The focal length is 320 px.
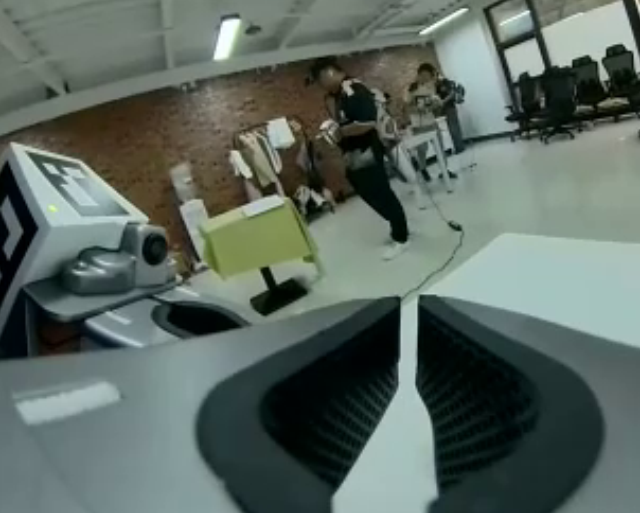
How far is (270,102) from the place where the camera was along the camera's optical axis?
14.962ft

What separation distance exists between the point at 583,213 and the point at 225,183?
4327mm

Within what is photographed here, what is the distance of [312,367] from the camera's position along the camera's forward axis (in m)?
0.095

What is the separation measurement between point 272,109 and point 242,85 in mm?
567

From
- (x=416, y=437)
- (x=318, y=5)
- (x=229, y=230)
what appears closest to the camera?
(x=416, y=437)

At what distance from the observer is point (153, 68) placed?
4045mm

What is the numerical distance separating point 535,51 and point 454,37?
4.349ft

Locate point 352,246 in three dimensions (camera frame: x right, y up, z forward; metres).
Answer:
(0.311, 0.086, 3.195)

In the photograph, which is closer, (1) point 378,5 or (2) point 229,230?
(2) point 229,230

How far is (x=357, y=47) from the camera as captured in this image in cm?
430.7

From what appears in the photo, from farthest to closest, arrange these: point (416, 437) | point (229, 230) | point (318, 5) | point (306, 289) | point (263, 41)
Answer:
point (263, 41), point (318, 5), point (306, 289), point (229, 230), point (416, 437)

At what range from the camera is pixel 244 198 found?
4716 mm

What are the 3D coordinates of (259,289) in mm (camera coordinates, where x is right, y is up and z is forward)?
(-541, -300, 3099)

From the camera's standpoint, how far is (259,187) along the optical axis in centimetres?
442.9

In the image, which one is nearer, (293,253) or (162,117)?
(293,253)

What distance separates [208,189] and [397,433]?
4.662 metres

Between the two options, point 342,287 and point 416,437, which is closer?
point 416,437

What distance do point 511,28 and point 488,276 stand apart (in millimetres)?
4988

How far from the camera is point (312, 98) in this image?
470.6 cm

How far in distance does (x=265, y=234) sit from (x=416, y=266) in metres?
1.082

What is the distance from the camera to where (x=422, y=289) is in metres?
2.037

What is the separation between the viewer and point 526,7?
299.9 cm

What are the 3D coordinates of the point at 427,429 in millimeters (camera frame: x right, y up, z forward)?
(95, -177, 314)
